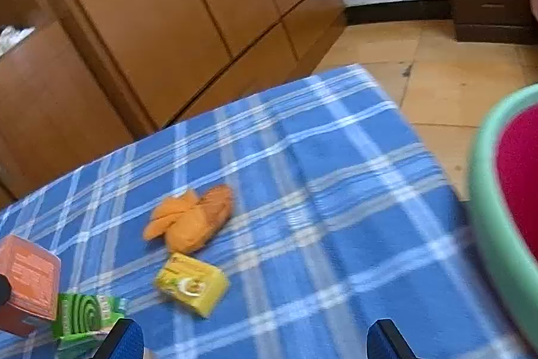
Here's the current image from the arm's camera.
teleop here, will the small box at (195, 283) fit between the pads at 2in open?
Yes
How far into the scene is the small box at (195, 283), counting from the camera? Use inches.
8.2
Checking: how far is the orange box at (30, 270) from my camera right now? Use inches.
7.9
